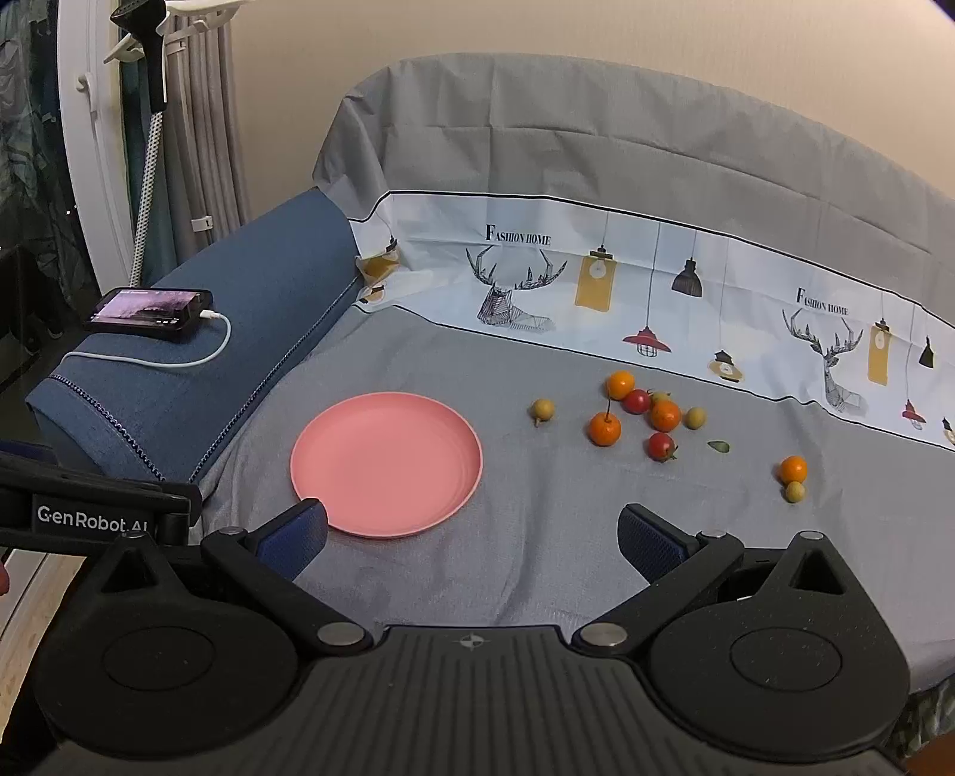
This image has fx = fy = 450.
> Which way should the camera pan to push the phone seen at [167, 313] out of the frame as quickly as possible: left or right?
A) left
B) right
B
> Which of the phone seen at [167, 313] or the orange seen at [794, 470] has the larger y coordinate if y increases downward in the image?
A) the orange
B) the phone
A
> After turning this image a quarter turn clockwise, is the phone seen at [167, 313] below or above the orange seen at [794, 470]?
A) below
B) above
B
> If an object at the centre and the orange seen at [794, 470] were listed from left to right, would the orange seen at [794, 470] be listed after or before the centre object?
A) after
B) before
A
